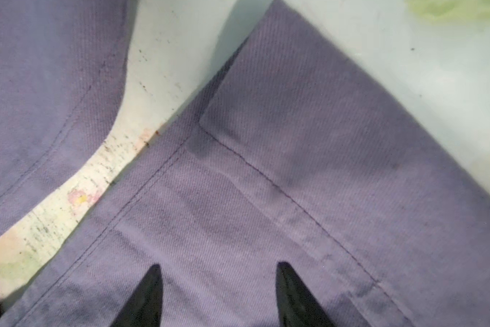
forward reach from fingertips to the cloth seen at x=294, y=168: 0.04 m
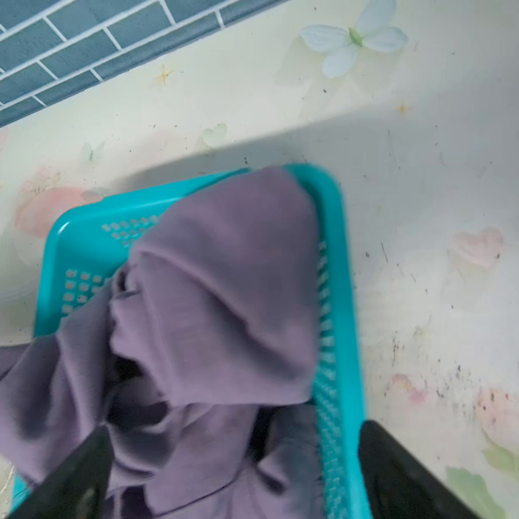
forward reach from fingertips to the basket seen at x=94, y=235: 0.22 m
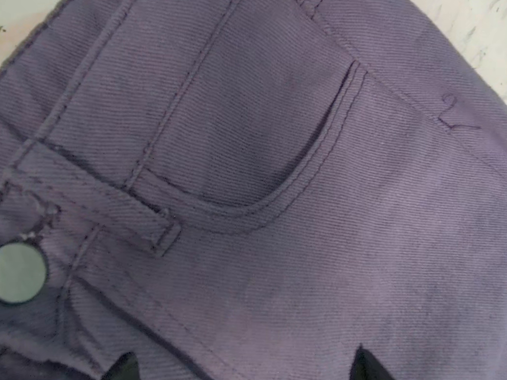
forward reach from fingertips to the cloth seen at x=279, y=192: 0.06 m
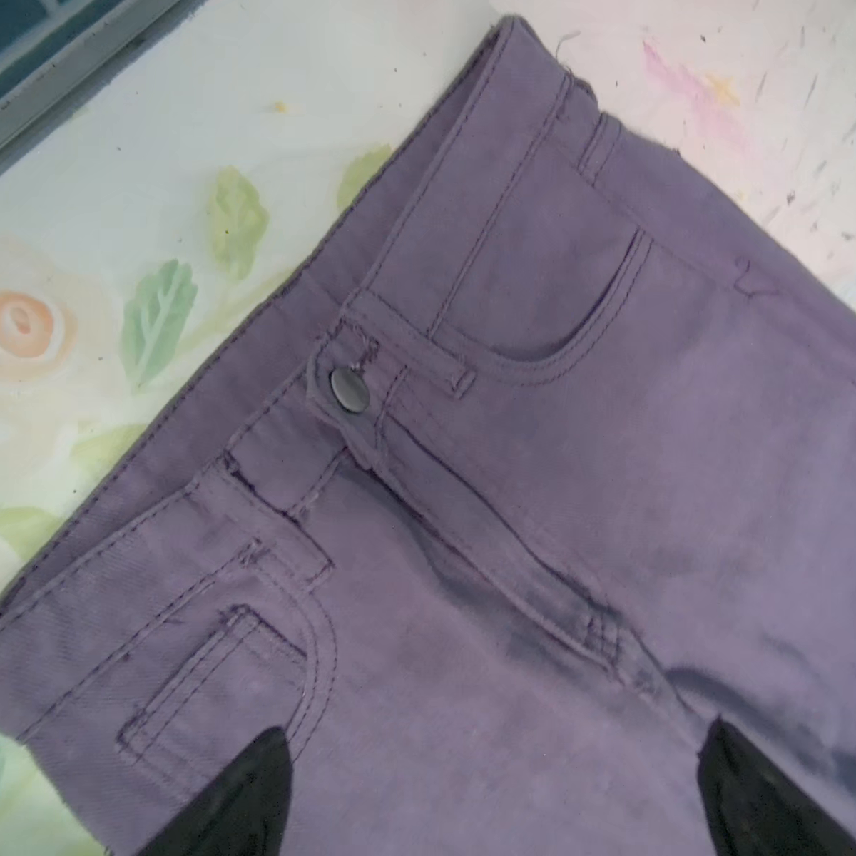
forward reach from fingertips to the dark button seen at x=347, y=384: 0.13 m
